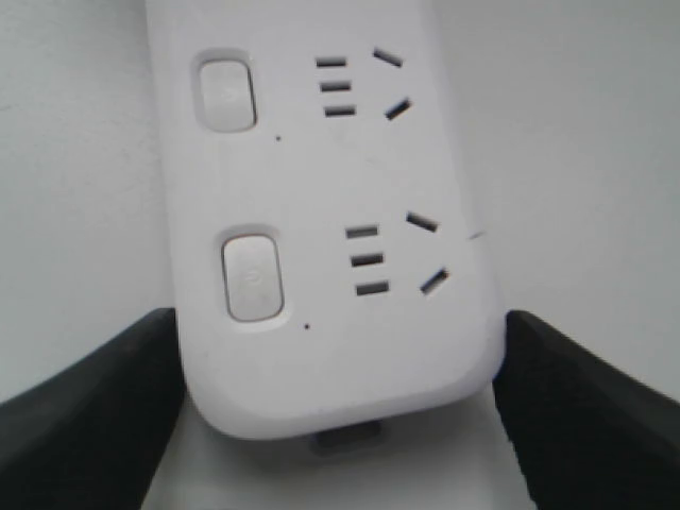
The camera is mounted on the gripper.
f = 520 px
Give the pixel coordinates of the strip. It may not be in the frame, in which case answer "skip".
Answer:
[340, 191]
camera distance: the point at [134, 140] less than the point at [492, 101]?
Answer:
yes
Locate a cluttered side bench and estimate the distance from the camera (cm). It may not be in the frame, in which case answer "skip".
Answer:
skip
